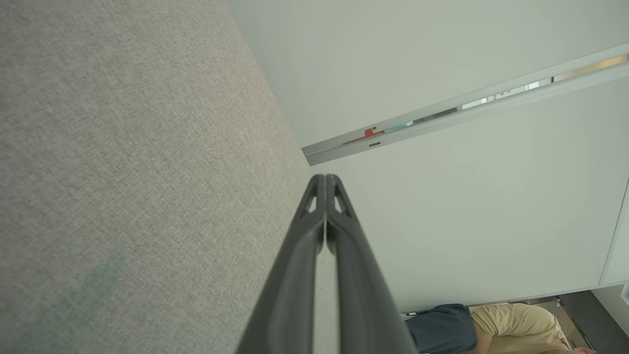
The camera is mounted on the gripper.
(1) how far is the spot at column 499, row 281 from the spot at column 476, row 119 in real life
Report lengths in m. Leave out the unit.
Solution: 0.79
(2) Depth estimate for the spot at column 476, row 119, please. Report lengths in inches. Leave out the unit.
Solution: 27
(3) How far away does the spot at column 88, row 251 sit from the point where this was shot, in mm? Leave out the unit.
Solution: 122
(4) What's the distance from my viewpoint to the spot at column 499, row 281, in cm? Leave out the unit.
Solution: 101
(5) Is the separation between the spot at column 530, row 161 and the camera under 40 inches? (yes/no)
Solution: Yes
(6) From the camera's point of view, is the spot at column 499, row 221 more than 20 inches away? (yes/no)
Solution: Yes
